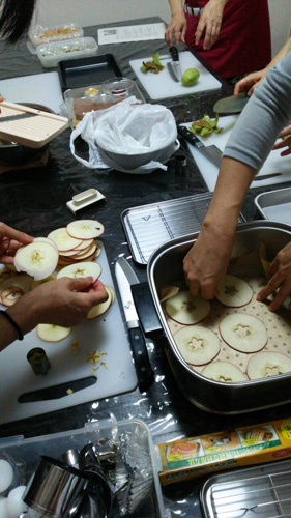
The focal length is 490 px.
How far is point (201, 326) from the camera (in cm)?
89.2
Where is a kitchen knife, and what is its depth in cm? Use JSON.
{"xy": [134, 322], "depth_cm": 88.5}
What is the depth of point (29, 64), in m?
1.741
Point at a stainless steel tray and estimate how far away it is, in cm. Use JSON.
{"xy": [163, 223], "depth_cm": 106.4}
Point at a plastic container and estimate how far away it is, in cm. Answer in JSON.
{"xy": [98, 97], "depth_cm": 140.1}
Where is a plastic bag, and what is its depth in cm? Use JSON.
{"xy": [127, 137], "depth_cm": 119.7}
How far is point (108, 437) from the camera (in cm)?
74.8
